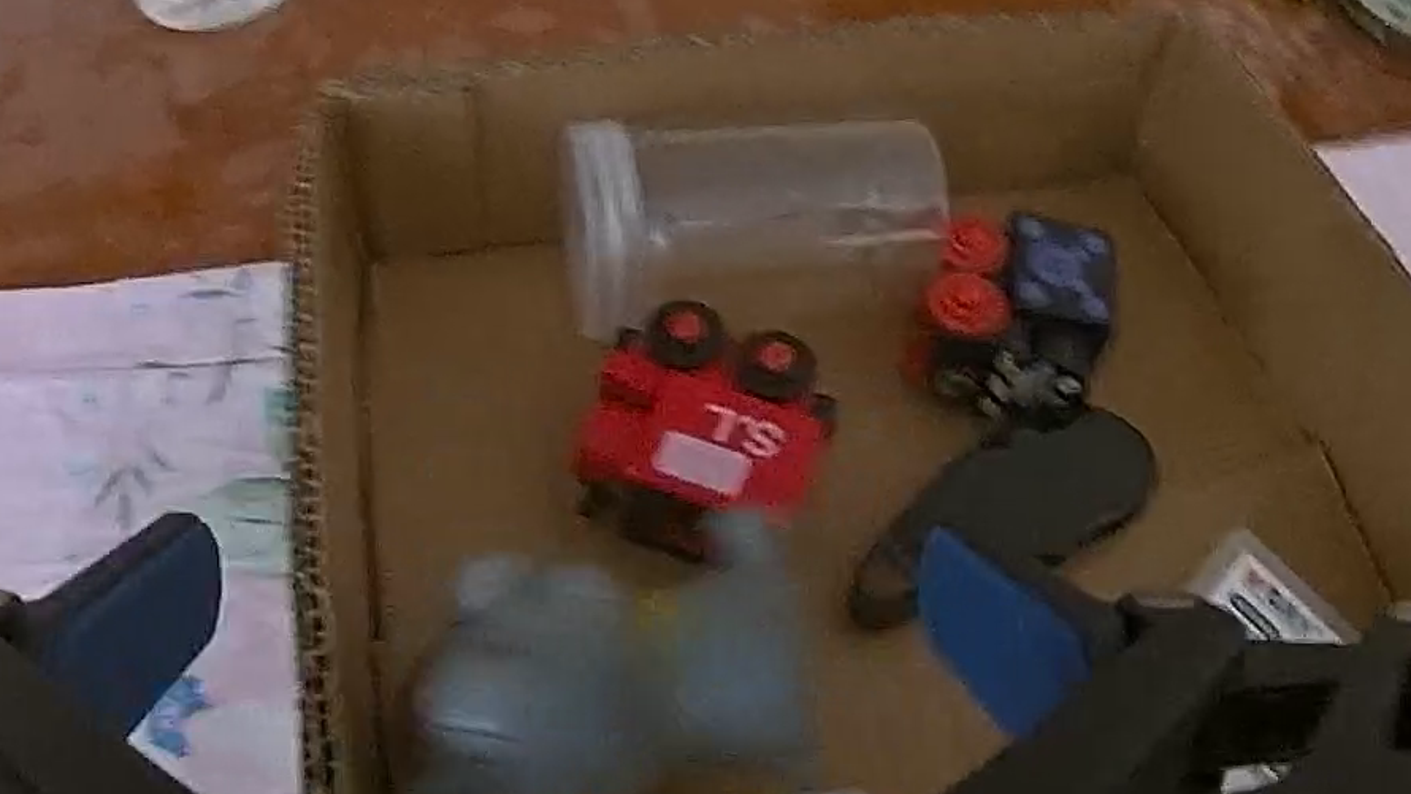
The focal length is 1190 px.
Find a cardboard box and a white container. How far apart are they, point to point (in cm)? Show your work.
Cardboard box: at (1302, 398), depth ≈ 27.3 cm
White container: at (668, 211), depth ≈ 27.2 cm
Difference across the image ≈ 18.0 cm
Depth difference = 27.3 - 27.2 = 0.1 cm
Distance = √(difference across the image² + depth difference²) = √(18.0² + 0.1²) = 18.0 cm
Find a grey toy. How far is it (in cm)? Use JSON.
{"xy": [563, 691], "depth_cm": 18.6}
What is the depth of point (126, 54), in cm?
40.1
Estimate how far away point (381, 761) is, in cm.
20.1
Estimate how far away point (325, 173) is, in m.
0.260
